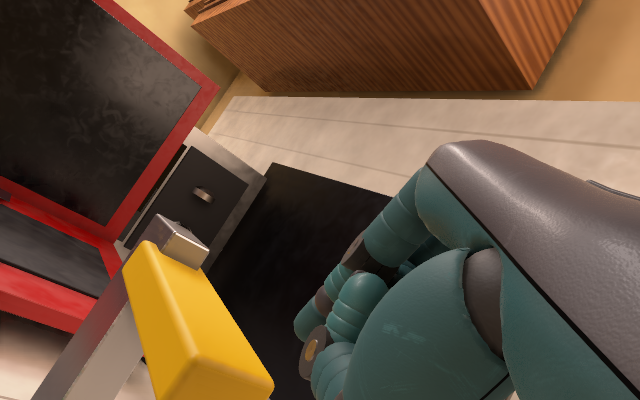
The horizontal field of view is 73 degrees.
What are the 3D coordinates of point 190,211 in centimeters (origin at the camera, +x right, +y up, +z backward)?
(-37.2, -3.3, -123.3)

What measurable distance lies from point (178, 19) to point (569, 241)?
11.000 ft

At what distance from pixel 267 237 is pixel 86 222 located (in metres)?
0.445

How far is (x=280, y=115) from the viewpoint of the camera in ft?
6.141

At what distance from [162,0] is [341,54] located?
6.159ft

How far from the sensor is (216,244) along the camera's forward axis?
4.310 feet

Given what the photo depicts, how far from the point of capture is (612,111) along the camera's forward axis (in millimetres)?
827

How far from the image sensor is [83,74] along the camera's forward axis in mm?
950

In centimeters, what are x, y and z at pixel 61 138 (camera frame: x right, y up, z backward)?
(-57.3, 13.6, -95.2)

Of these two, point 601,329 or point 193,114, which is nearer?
point 601,329

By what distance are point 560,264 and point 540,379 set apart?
0.66 inches

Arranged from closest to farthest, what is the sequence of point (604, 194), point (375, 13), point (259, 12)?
point (604, 194) → point (375, 13) → point (259, 12)

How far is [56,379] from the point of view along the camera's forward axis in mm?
267

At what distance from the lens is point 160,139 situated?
41.94 inches

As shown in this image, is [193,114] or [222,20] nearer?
[193,114]

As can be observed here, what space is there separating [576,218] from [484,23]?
1181 millimetres

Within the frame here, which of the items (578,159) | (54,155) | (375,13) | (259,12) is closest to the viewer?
(578,159)

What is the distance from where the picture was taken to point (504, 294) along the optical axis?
72mm

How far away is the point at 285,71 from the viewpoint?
84.85 inches

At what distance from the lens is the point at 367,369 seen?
8.9 cm

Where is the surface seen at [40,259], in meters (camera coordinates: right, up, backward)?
(-0.422, -0.090, -0.648)

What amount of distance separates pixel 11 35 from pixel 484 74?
1189 mm

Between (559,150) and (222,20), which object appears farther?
(222,20)
